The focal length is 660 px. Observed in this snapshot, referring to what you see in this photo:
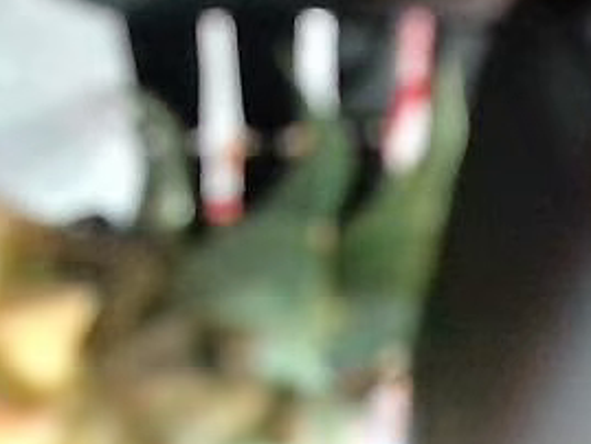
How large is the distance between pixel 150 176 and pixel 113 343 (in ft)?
0.088

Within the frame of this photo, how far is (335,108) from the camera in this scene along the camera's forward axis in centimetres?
12.0

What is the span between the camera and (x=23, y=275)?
87 millimetres

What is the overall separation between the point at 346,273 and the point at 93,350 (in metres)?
0.038

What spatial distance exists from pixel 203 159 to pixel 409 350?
49mm

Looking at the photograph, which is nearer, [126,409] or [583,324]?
[583,324]

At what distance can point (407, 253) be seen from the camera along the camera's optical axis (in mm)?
96

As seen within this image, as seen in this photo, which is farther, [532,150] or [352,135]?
[352,135]

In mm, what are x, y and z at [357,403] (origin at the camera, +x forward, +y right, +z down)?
(96, 9, 26)

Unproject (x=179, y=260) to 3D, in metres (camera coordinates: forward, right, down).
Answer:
(0.103, -0.018, 0.006)

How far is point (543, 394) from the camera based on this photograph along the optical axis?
64mm

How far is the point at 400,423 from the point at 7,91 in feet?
2.055

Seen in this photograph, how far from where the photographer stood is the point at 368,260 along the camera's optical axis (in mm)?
101

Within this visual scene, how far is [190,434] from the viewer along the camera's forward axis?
92mm

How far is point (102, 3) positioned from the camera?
73 millimetres

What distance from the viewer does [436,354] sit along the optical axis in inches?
3.00

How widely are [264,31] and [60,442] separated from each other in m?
0.065

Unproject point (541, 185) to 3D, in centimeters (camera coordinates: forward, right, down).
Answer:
(5.6, 2.1, -0.3)

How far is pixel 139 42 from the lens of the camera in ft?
0.349

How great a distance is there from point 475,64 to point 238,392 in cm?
5.7
